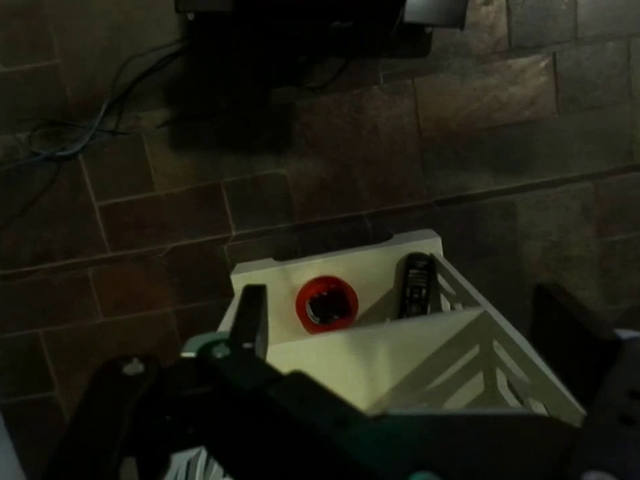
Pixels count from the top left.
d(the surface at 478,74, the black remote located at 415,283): 50.8cm
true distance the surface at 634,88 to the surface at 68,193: 130.8cm
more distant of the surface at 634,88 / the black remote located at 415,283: the surface at 634,88
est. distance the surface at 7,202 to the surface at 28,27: 41.2cm
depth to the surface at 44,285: 110.5cm
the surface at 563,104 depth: 110.5cm
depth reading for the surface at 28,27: 112.3cm
